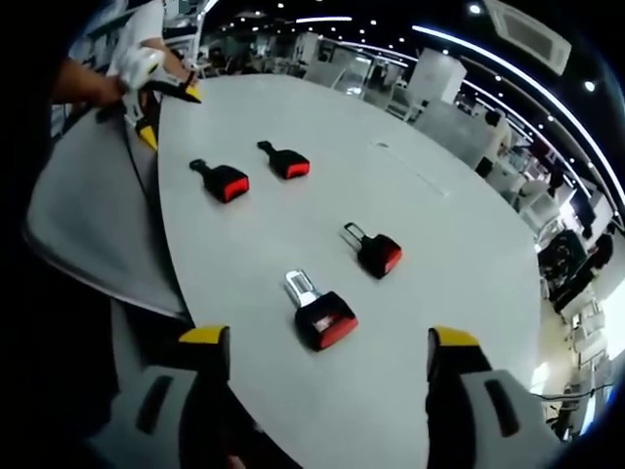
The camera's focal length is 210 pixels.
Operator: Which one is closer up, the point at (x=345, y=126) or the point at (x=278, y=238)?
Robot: point at (x=278, y=238)
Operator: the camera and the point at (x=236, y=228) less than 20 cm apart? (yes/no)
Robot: No.
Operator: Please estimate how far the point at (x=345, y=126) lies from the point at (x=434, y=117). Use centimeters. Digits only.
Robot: 72.4
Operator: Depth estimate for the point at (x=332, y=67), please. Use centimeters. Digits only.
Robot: 124.6
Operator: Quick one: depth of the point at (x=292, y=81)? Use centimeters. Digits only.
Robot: 117.6
